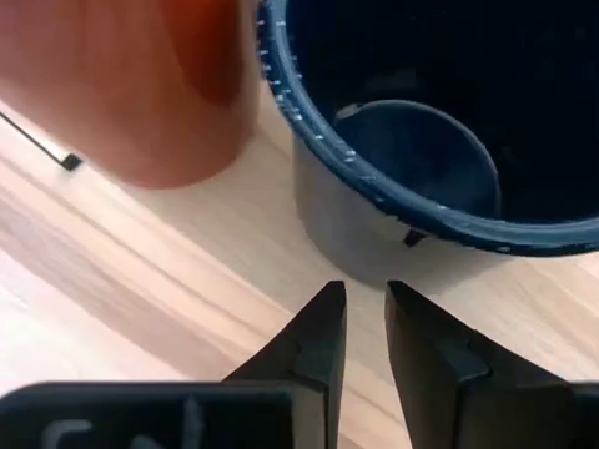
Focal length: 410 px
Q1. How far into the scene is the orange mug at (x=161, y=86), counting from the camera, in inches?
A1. 4.4 inches

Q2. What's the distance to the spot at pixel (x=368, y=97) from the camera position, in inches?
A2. 5.8 inches

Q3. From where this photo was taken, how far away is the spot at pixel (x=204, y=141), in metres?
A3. 0.147 metres

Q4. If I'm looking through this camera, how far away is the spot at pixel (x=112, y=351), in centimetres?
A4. 29.3 centimetres

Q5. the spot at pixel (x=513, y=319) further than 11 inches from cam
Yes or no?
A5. No

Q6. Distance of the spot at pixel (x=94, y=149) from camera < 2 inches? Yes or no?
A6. No

